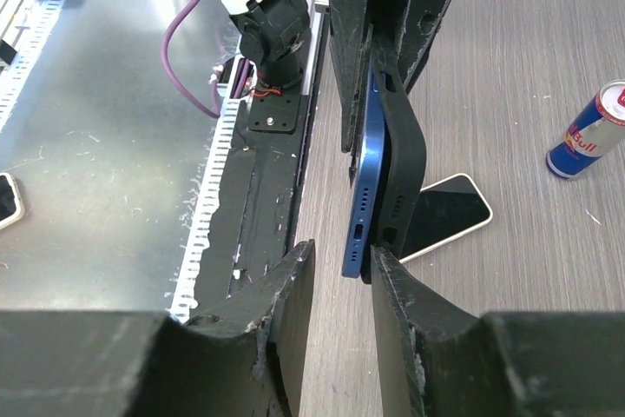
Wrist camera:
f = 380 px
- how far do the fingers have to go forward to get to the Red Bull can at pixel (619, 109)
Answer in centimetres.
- Still 23.5 centimetres.
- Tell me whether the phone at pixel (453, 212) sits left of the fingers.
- No.
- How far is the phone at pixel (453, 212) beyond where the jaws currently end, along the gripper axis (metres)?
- 0.217 metres.
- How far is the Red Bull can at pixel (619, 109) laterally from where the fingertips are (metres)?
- From here, 0.274 metres right.
